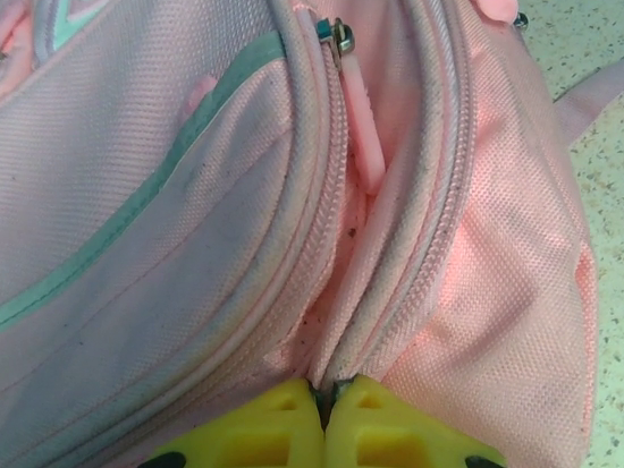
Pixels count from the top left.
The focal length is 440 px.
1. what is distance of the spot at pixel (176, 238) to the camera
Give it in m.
0.100 meters
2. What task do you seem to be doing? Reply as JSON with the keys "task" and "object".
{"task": "handling a bag near its zips", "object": "backpack"}
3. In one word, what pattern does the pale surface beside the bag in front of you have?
Speckled
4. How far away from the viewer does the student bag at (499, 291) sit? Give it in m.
0.087 meters
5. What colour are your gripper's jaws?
Your gripper's jaws are yellow.
